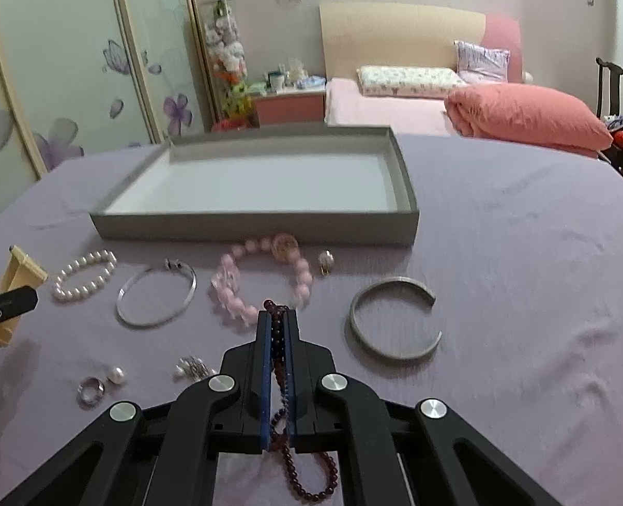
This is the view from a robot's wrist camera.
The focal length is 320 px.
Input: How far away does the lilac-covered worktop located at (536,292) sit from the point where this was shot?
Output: 20.9 cm
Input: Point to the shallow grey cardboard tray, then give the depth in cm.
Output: (252,225), 26.0 cm
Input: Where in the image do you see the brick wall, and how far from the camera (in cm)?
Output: No brick wall in view, so I can't say.
